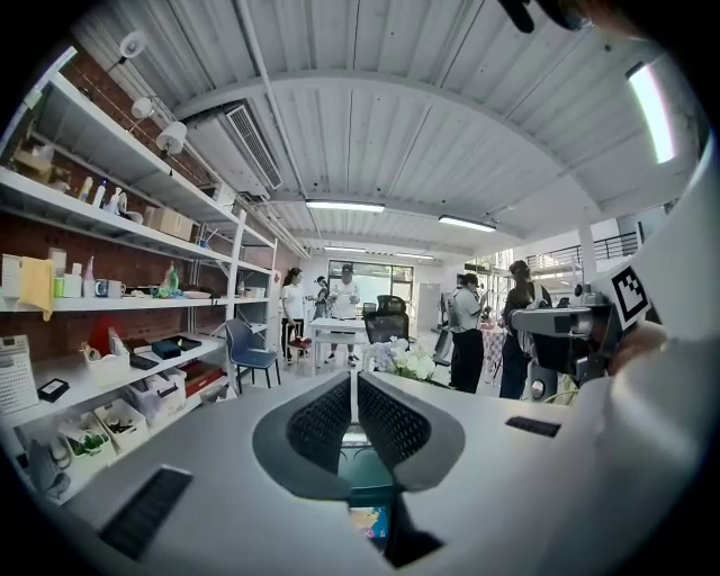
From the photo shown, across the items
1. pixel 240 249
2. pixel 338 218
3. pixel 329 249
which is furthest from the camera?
pixel 329 249

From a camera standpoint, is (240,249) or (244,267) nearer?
(244,267)

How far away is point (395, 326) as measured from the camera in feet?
4.592

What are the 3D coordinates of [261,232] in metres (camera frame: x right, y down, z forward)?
(-1.940, -1.173, 3.169)

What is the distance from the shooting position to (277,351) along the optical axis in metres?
2.762

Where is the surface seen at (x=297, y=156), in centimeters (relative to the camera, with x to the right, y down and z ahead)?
(-74.3, -170.4, 180.4)

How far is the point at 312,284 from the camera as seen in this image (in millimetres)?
5299

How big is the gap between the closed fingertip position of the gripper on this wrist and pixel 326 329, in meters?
1.959

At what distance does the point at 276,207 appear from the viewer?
316.8cm

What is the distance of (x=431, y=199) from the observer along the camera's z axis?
2583 millimetres

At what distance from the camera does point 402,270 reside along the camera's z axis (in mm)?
5175

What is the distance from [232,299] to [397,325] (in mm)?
1646

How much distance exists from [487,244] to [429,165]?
3573mm

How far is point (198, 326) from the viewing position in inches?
62.37

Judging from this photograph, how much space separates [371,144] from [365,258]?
3.630 m

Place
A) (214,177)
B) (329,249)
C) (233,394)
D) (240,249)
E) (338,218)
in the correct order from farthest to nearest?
(329,249)
(338,218)
(240,249)
(214,177)
(233,394)

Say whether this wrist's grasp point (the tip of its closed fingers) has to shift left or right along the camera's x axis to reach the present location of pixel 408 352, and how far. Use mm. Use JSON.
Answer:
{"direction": "right", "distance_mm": 148}

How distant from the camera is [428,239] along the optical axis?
14.543 ft

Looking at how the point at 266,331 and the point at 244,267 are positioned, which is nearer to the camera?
the point at 244,267

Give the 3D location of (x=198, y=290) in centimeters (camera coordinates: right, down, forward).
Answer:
(-143.9, 1.9, 123.3)

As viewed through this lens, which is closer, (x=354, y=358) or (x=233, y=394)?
(x=233, y=394)

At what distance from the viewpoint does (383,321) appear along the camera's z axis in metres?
1.348

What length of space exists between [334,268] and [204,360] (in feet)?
13.559

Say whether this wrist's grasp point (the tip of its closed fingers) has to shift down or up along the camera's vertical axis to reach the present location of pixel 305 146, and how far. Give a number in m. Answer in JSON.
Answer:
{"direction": "up", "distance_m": 1.756}

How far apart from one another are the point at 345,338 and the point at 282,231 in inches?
111.38

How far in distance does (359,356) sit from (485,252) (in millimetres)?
4862

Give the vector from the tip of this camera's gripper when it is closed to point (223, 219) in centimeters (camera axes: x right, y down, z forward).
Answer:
(-135.1, -75.7, 129.6)
